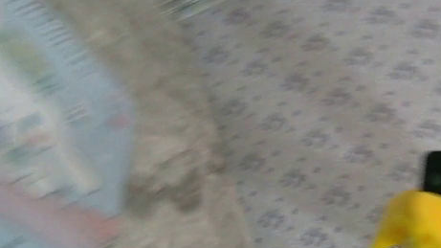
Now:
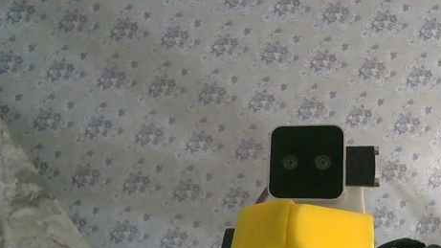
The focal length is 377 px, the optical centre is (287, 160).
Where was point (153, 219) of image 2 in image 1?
[300, 214]
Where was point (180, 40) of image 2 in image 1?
[363, 60]
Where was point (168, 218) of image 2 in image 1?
[314, 217]
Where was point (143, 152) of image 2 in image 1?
[305, 152]
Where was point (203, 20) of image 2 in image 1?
[388, 45]
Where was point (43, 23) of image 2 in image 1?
[252, 27]
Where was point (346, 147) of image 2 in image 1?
moved
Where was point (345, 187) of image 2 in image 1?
moved
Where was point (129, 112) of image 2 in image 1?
[303, 114]
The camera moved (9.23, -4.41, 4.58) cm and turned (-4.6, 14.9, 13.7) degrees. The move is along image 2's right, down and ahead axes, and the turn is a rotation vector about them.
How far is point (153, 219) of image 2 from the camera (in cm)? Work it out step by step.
Match in image 1: (300, 214)
Lens distortion: small
Corrected for the turn = (300, 214) rotated by (4.6, -14.9, -13.7) degrees = (211, 192)
Parallax in x = 211 − 153 = 58 px
Pixels from centre = 211 − 287 = -76 px
Depth = (focal length × move right − pixels from centre × move ahead) / parallax = (377 × 9.23 − (-76) × 4.58) / 58 = (3479.71 − (-348.08)) / 58 = 3827.79 / 58 = 66.0 cm
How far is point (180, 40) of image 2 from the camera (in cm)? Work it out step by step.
Match in image 1: (363, 60)
Lens distortion: small
Corrected for the turn = (363, 60) rotated by (4.6, -14.9, -13.7) degrees = (236, 24)
Parallax in x = 236 − 180 = 56 px
Pixels from centre = 236 − 287 = -51 px
Depth = (focal length × move right − pixels from centre × move ahead) / parallax = (377 × 9.23 − (-51) × 4.58) / 56 = (3479.71 − (-233.58)) / 56 = 3713.29 / 56 = 66.3 cm
